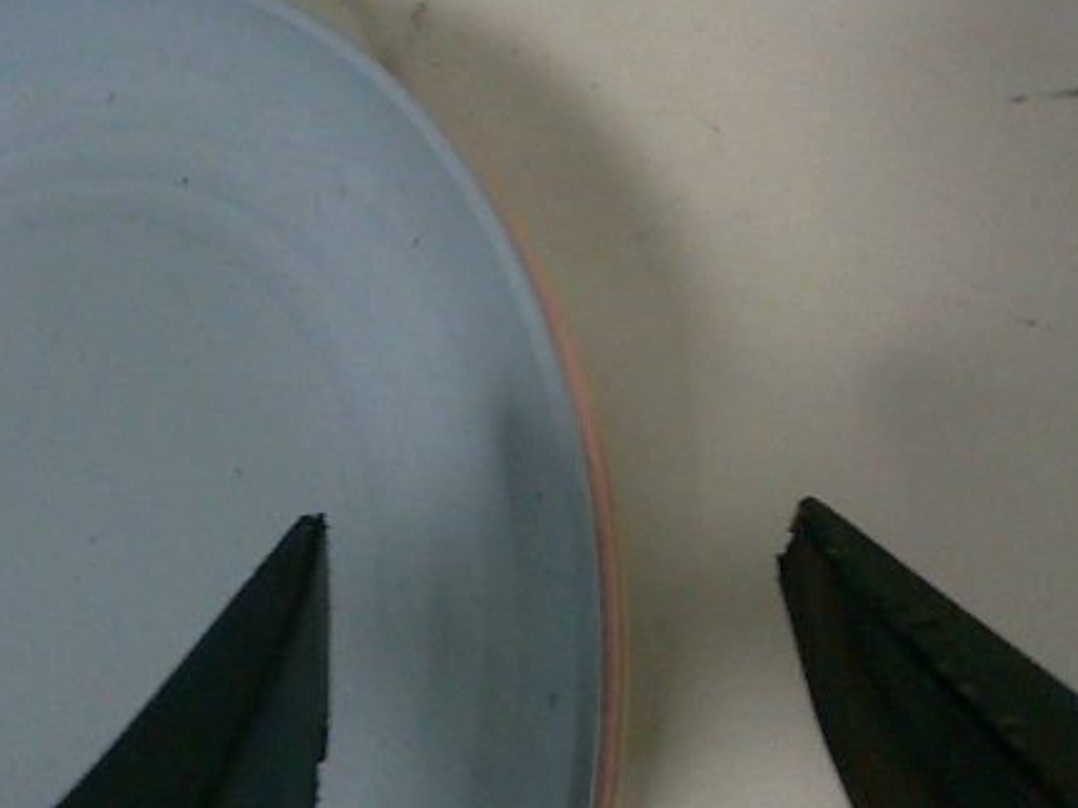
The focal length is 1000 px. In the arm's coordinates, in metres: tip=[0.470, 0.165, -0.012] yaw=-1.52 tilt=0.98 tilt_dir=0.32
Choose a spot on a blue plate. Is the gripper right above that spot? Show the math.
Blue plate: pixel (83, 446)
Spot straight below the gripper: (568, 562)
Gap right in the image ≈ -0.099 m
Gap up in the image ≈ 0.029 m
Image right, in the arm's axes = (cos(yaw), sin(yaw)) = (cos(-1.52), sin(-1.52)) = (0.051, -0.999)
Image up, in the arm's axes = (-sin(yaw), cos(yaw)) = (0.999, 0.051)
Move = gap right * image right + gap up * image up = -0.099 * (0.051, -0.999) + 0.029 * (0.999, 0.051) = (0.024, 0.100) m
New position = tip + move = (0.470, 0.165) + (0.024, 0.100) = (0.494, 0.265) m
Length of the move = sqrt(0.024^2 + 0.100^2) = 0.103 m
Lined up (within 0.02 m)? 0.103 >= 0.02, so no
